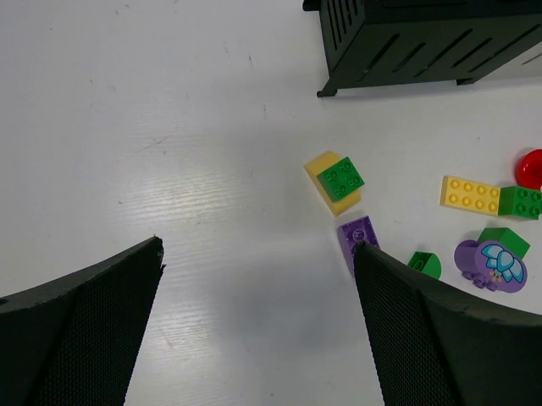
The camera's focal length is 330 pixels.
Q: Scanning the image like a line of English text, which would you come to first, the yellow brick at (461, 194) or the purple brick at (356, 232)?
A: the purple brick
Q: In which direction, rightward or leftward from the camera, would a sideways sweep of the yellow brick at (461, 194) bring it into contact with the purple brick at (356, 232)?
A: leftward
